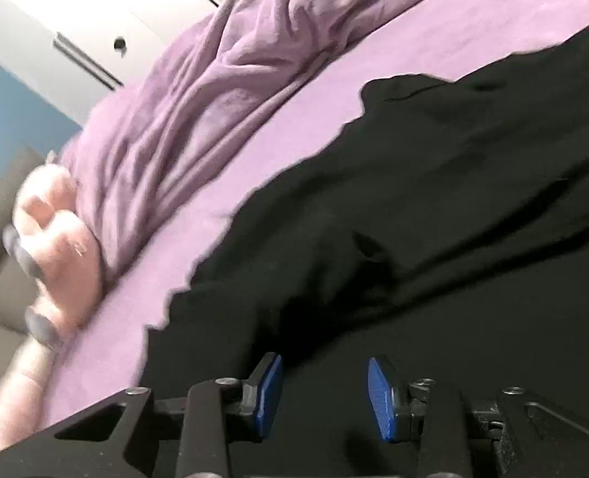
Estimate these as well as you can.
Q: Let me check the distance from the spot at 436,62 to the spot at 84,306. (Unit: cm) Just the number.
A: 83.5
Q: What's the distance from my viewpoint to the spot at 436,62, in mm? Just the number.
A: 350
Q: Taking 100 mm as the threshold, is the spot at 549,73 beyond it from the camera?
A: Yep.
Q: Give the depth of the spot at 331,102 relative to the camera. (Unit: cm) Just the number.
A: 48.3
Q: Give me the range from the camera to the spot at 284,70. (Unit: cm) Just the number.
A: 59.7
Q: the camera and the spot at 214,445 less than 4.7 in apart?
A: Yep.
